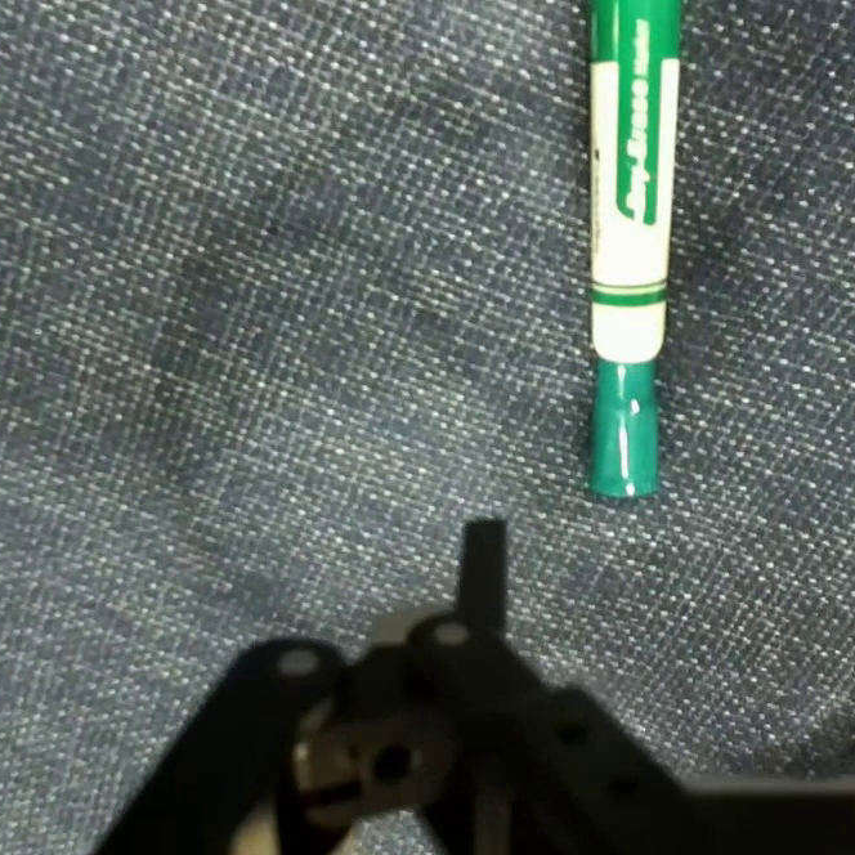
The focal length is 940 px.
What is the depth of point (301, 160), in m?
0.22
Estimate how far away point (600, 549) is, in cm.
25.8
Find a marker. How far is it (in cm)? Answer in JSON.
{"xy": [623, 59], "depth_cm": 20.2}
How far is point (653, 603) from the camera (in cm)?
26.4
